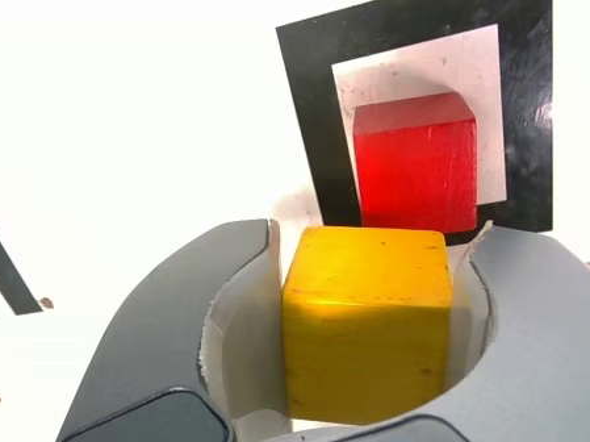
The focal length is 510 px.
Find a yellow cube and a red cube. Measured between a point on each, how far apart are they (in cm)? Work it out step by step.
Yellow cube: at (347, 355), depth ≈ 12.0 cm
Red cube: at (414, 142), depth ≈ 17.2 cm
Gap across the image ≈ 6.9 cm
Depth gap = 17.2 - 12.0 = 5.2 cm
Total distance = sqrt(gap across the image^2 + depth gap^2) = sqrt(6.9^2 + 5.2^2) = 8.6 cm
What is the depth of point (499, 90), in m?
0.195
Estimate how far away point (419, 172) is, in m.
0.176
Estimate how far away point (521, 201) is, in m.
0.217
